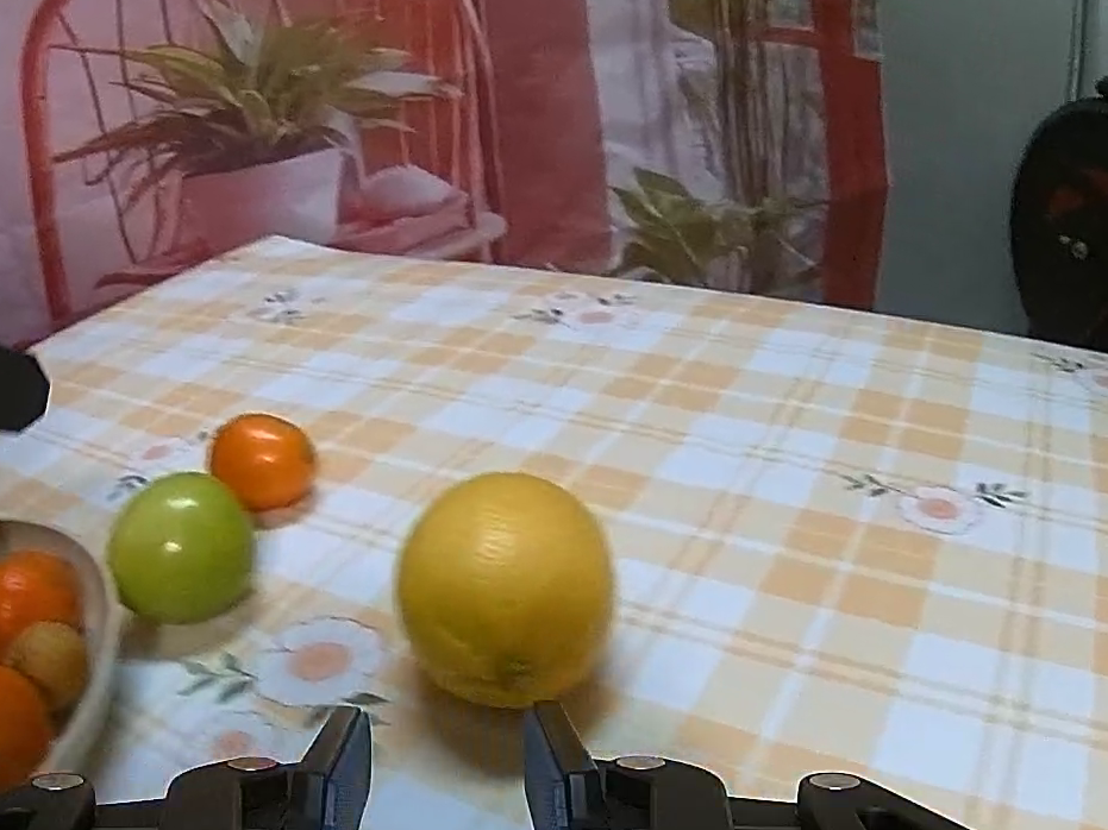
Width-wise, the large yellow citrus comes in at 54mm.
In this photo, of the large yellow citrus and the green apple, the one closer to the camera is the large yellow citrus.
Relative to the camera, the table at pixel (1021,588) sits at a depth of 227mm.
